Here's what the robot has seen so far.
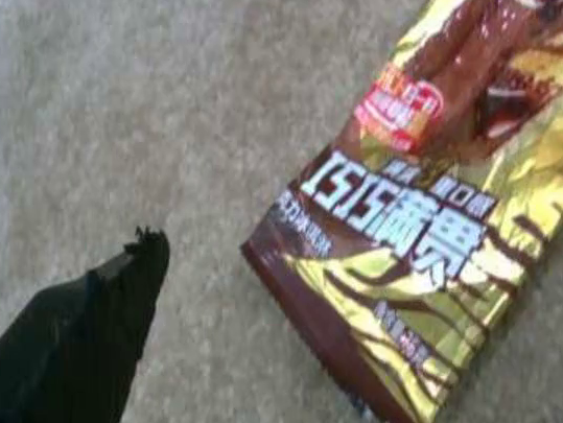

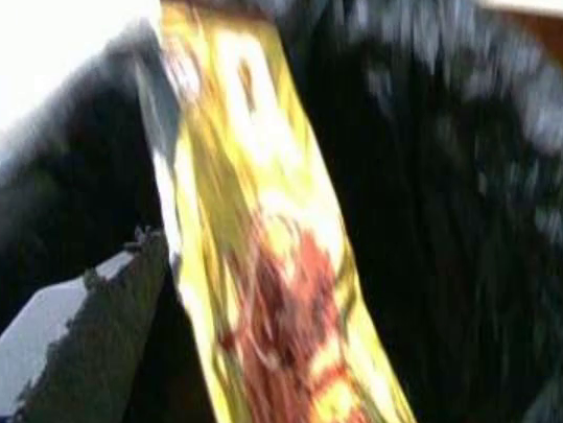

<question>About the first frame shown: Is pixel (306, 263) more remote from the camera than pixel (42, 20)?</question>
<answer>no</answer>
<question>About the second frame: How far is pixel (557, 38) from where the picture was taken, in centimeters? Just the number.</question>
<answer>74.4</answer>
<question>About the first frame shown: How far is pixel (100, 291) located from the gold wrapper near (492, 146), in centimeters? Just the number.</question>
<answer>11.1</answer>
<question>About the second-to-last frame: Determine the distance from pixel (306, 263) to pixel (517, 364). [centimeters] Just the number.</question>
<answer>6.6</answer>
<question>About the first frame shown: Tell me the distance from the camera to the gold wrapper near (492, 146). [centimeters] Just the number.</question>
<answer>14.7</answer>
